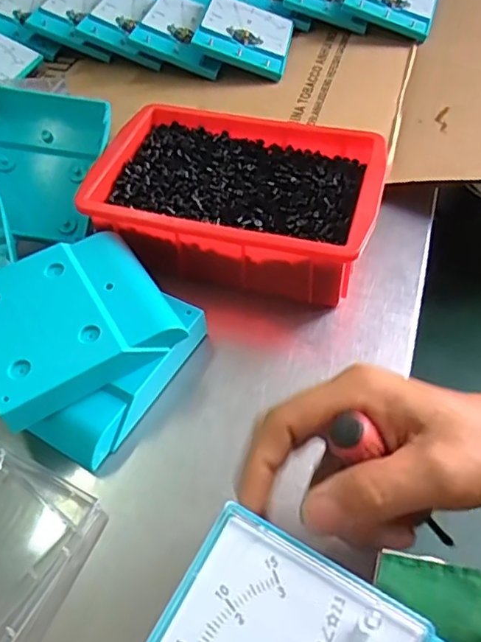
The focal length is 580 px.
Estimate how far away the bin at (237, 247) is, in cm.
43.9
